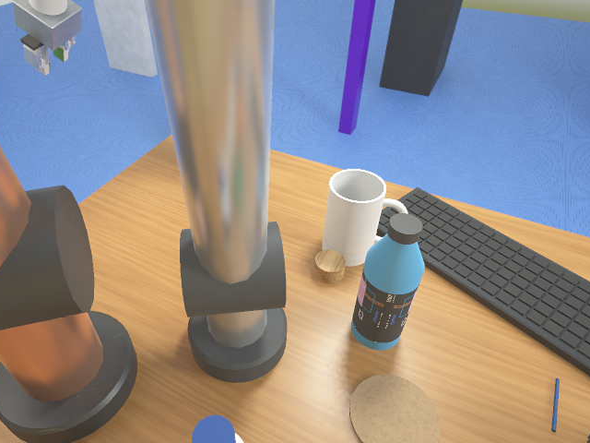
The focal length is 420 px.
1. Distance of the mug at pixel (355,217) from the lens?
535 mm
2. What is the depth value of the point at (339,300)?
549 mm
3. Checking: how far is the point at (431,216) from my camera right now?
655 mm
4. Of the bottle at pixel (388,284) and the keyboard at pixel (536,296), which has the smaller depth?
The bottle
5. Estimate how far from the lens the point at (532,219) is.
1847 mm
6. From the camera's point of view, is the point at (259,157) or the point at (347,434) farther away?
The point at (347,434)
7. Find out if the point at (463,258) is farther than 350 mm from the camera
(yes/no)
Yes
